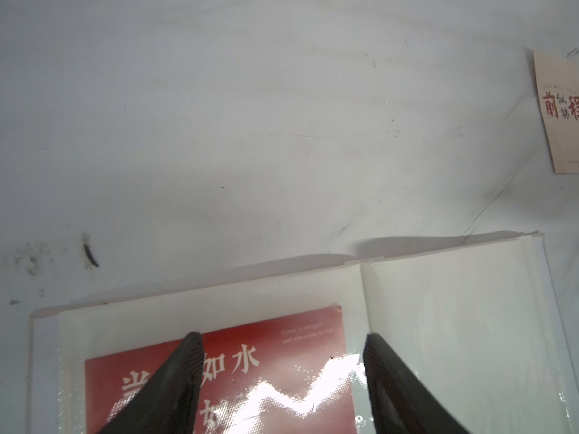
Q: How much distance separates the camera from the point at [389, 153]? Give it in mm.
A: around 205 mm
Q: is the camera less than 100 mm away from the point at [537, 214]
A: no
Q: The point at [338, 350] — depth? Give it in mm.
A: around 162 mm
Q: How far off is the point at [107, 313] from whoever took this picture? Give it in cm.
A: around 13.5 cm
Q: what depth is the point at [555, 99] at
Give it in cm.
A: around 28.5 cm
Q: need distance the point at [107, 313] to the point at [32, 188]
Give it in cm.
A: around 7.8 cm
